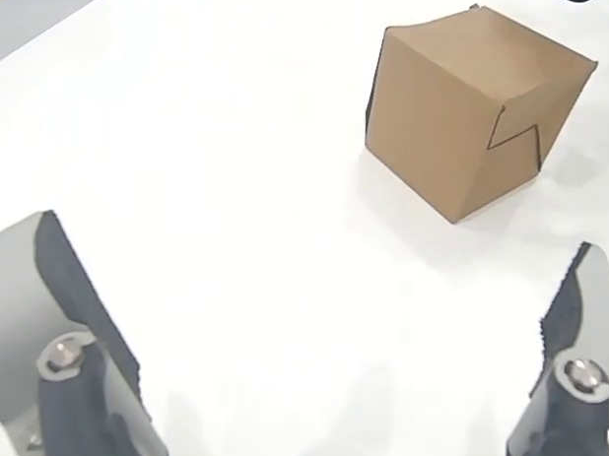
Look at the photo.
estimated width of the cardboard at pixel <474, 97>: 11.2cm
